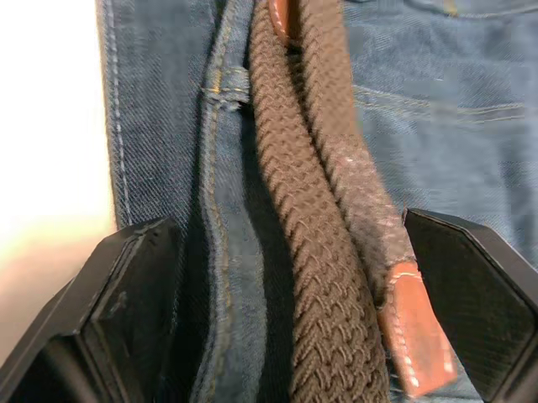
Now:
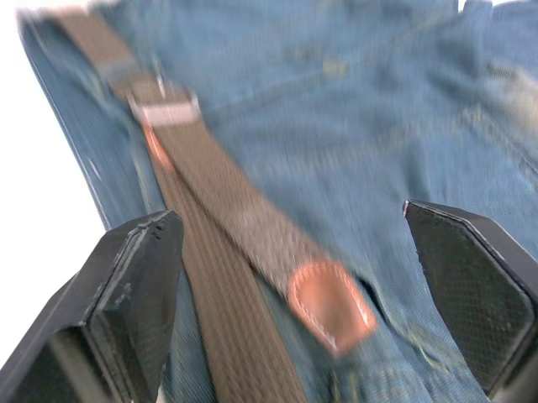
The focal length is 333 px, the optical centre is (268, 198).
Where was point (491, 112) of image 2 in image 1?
out of view
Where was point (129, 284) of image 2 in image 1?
on the gripper
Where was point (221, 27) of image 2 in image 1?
out of view
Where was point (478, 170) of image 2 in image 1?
out of view
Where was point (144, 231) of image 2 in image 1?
on the gripper
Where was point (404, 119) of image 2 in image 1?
[507, 100]
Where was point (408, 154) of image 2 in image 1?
[508, 141]
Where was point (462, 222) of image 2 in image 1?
on the gripper
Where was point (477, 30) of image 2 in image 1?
out of view
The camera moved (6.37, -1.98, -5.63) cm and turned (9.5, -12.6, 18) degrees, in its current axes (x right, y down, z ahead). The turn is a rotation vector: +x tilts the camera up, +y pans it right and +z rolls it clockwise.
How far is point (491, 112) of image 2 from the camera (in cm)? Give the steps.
In image 1: out of view, so can't triangulate
Depth by eye ≈ 22.5 cm
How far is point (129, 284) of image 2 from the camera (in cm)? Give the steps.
In image 1: it moves with the camera, so can't triangulate
Depth by eye ≈ 6.2 cm
